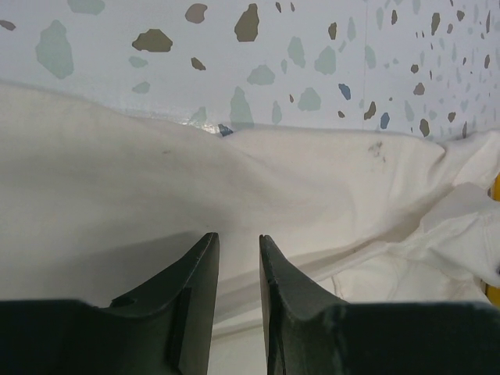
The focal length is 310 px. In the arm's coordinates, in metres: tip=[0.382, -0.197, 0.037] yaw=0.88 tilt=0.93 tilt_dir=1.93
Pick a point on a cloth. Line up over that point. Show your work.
Cloth: at (110, 193)
Going straight down, the gripper lands at: (214, 231)
Gap right in the picture ≈ -0.053 m
Gap up in the picture ≈ 0.024 m
Picture right, in the arm's axes = (cos(yaw), sin(yaw)) = (cos(0.88), sin(0.88)) = (0.637, 0.771)
Picture up, in the arm's axes = (-sin(yaw), cos(yaw)) = (-0.771, 0.637)
Move = gap right · picture right + gap up · picture up = -0.053 · (0.637, 0.771) + 0.024 · (-0.771, 0.637) = (-0.052, -0.026) m
Goal = tip + move = (0.382, -0.197) + (-0.052, -0.026) = (0.330, -0.223) m
Distance to move = √((-0.052)² + (-0.026)²) = 0.058 m
Lined up before the move (within 0.02 m)? 0.058 ≥ 0.02, so no
